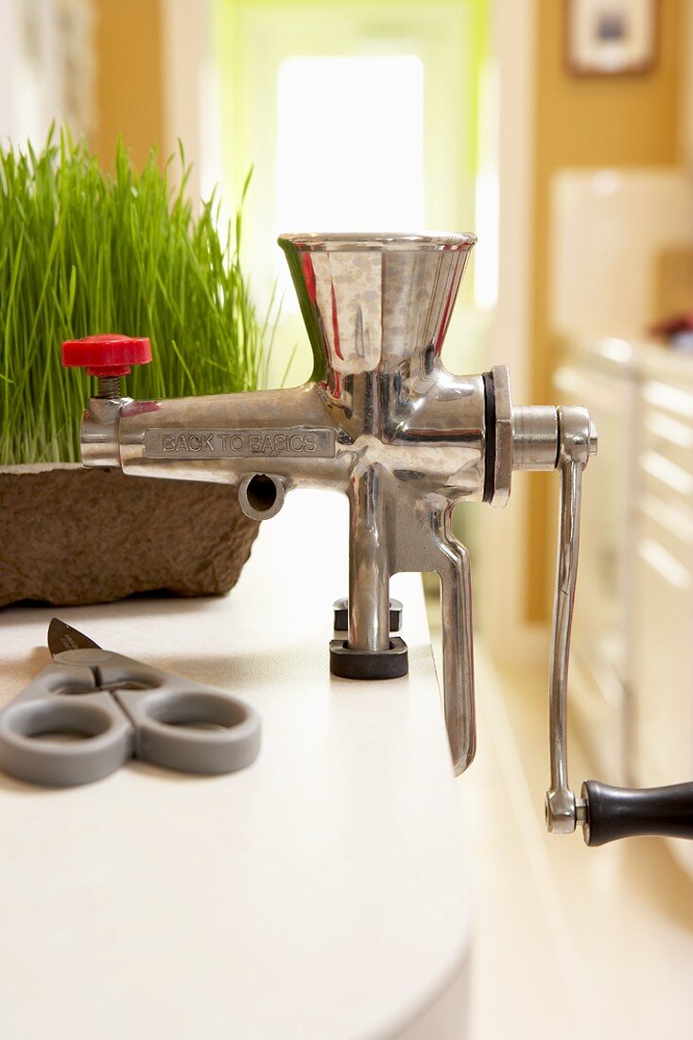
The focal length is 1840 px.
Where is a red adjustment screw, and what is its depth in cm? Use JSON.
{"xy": [107, 357], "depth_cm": 74.9}
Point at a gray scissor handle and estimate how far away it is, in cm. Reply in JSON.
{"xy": [181, 718], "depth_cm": 68.8}
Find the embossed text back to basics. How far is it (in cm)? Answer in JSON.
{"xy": [238, 443], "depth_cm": 75.8}
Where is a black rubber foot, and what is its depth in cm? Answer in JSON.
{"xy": [369, 661], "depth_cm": 74.5}
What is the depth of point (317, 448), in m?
0.76
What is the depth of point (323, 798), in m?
0.64
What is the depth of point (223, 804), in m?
0.63
